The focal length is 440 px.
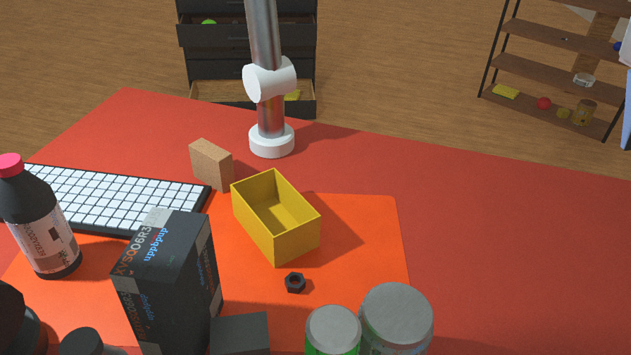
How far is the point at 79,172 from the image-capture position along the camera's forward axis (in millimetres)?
753

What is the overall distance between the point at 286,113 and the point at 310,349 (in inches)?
67.12

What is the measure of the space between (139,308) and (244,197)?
0.923 ft

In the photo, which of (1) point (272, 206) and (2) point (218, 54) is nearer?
(1) point (272, 206)

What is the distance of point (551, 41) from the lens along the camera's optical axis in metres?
1.963

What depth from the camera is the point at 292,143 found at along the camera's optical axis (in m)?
0.836

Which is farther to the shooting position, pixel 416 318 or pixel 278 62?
pixel 278 62

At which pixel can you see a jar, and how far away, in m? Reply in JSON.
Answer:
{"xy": [395, 320], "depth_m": 0.454}

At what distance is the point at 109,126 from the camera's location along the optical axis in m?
0.894

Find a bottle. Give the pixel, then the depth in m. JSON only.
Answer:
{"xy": [36, 220], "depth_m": 0.540}

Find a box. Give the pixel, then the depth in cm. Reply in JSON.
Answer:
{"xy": [170, 282], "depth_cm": 40.8}

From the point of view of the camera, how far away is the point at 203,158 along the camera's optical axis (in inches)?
28.60

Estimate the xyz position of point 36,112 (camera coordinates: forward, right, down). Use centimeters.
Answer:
(207.5, -129.9, -30.4)

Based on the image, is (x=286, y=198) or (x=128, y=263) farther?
(x=286, y=198)

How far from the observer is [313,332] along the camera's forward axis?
410mm

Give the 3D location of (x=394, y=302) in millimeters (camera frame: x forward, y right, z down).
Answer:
(471, 84, 132)

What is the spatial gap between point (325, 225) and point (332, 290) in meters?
0.122

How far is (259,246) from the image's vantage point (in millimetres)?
654

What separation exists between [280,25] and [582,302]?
1589mm

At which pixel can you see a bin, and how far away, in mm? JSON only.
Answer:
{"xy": [276, 216], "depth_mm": 707}

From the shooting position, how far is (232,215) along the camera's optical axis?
71.0cm
